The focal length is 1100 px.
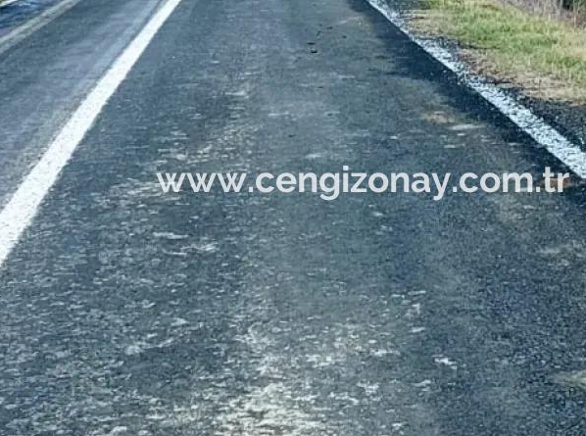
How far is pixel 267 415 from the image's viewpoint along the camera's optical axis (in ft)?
10.3

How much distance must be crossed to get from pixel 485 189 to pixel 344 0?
32.0ft

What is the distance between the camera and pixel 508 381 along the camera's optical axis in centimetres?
326

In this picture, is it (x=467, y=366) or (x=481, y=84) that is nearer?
(x=467, y=366)

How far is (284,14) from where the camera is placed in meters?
13.3

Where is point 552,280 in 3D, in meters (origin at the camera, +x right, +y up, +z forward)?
(0.97, -0.23, 4.06)

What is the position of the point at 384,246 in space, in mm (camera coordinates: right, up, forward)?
(384, -118, 4575)

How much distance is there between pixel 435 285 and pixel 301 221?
105 cm

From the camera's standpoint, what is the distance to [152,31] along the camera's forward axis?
39.9 ft

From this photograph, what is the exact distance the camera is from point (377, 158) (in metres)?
5.97

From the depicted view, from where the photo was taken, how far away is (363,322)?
12.4ft

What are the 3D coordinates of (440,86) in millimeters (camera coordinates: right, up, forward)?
(1083, 965, 7978)

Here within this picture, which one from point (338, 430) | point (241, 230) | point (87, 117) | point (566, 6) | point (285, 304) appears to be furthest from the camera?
point (566, 6)

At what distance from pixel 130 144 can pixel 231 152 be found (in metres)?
0.70

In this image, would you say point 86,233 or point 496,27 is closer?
point 86,233

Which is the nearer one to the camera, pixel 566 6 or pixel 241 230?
pixel 241 230

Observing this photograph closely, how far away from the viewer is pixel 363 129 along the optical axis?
21.9 feet

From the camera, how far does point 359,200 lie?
526 cm

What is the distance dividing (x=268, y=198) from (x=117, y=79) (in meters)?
4.00

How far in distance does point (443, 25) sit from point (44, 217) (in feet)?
22.8

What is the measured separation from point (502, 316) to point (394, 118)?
3.40 meters

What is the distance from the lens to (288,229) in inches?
191

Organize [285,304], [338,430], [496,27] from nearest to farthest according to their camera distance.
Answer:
[338,430] → [285,304] → [496,27]
